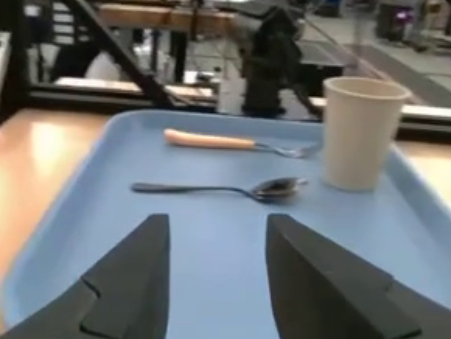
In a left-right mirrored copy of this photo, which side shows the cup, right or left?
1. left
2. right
1.
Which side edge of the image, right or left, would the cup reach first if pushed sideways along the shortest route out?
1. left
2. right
2.
